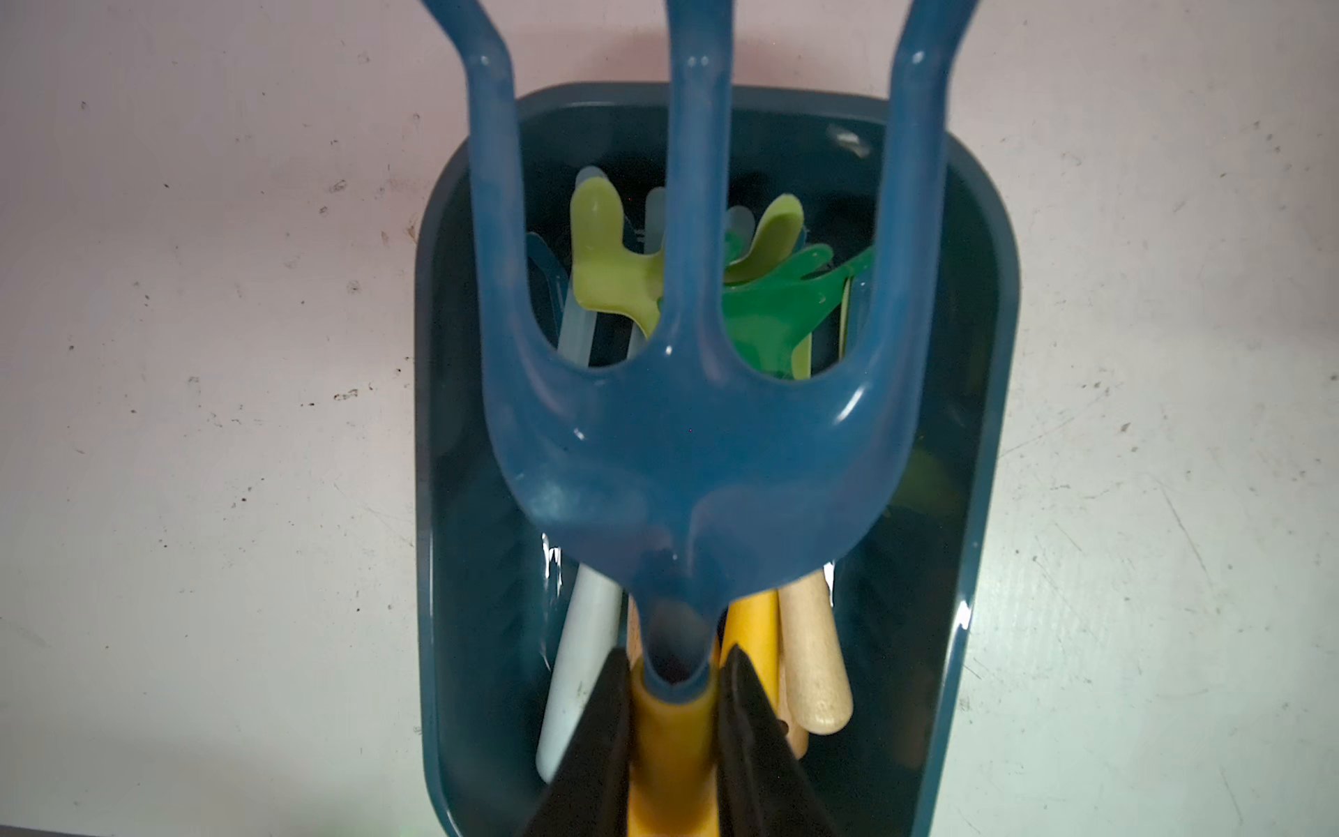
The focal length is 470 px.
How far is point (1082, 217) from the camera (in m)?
0.175
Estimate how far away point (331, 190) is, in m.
0.196
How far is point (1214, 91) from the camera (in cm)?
16.6
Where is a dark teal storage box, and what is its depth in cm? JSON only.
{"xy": [806, 141], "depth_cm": 12.7}
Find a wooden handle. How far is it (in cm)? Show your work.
Location: (816, 669)
Edge pixels: (784, 660), (840, 648)
Apparent size = √((840 − 784)² + (660 − 648)²) = 57 px
True size ≈ 1.9 cm
Depth = focal length × true size ÷ apparent size = 470 × 1.9 ÷ 57 = 15.7 cm
